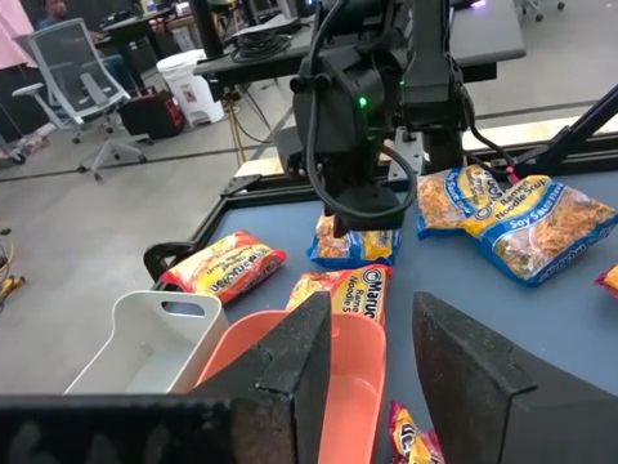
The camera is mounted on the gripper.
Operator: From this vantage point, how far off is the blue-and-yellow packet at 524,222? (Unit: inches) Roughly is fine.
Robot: around 17 in
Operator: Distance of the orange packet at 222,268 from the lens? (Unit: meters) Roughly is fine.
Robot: around 0.53 m
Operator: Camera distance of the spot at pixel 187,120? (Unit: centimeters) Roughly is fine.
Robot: around 412 cm
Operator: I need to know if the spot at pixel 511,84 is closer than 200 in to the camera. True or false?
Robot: true
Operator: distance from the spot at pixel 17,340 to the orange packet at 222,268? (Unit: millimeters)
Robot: around 2114 mm
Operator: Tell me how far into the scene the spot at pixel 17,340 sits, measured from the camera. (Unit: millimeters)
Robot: around 2107 mm
